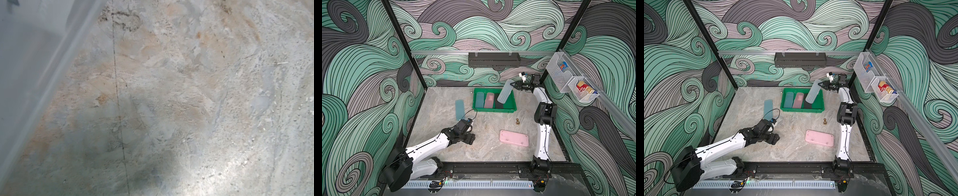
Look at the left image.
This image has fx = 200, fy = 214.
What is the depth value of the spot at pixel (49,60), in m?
0.148 meters
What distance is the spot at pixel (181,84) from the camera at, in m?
0.163 meters
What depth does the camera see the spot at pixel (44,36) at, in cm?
14.8 centimeters
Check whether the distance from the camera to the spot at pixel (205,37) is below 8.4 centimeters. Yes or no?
no
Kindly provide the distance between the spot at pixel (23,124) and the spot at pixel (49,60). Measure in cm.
4.5 centimeters
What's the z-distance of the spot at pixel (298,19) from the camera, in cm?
18.0 centimeters
